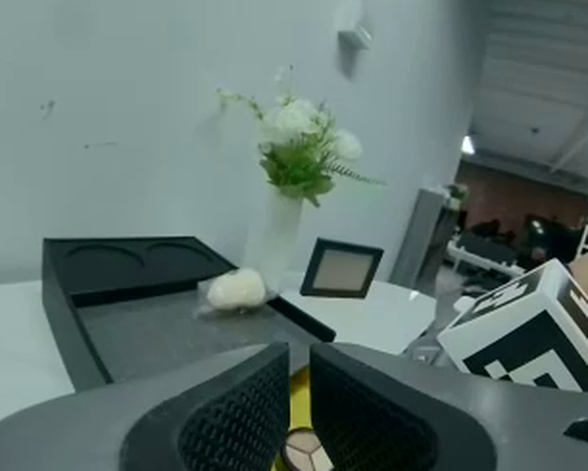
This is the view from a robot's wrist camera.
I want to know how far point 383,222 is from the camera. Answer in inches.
About 45.8 in

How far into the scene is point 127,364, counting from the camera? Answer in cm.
About 18.5 cm

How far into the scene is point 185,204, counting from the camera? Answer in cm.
About 45.2 cm

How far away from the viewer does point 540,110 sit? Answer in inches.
About 99.9 in

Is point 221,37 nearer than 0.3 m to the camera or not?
Nope

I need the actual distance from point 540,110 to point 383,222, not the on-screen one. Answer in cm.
About 313.0 cm

